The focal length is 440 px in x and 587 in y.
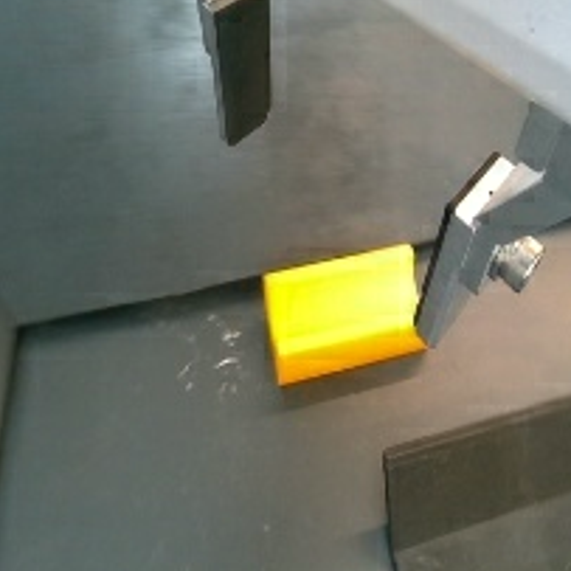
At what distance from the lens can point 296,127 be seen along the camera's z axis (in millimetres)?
299

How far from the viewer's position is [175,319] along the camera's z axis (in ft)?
0.974

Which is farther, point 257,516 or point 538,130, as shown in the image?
point 257,516

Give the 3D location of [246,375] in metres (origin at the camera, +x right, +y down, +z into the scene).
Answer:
(-0.024, 0.042, 0.276)

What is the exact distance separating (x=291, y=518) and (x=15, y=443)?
0.529 ft

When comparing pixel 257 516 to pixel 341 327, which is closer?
pixel 257 516

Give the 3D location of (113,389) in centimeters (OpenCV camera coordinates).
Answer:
(-10.5, 4.8, 27.2)

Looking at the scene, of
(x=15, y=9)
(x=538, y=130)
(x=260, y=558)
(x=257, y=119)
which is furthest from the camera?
(x=15, y=9)

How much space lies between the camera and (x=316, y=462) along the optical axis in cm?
24.9

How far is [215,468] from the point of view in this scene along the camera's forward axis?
24.7 centimetres

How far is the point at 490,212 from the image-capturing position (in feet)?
0.326

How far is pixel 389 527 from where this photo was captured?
218 millimetres

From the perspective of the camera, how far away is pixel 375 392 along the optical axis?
271 mm

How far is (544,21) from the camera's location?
0.060m

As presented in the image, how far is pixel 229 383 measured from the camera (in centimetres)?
27.3

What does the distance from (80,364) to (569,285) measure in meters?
0.339

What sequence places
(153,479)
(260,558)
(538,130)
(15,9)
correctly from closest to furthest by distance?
(538,130) → (260,558) → (153,479) → (15,9)

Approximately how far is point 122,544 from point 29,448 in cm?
7.3

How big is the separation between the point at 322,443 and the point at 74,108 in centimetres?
21.6

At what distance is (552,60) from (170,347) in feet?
0.845

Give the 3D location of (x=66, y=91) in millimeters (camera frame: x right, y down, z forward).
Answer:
(-136, -90, 277)

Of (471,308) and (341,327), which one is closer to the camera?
(341,327)

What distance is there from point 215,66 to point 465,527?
205mm
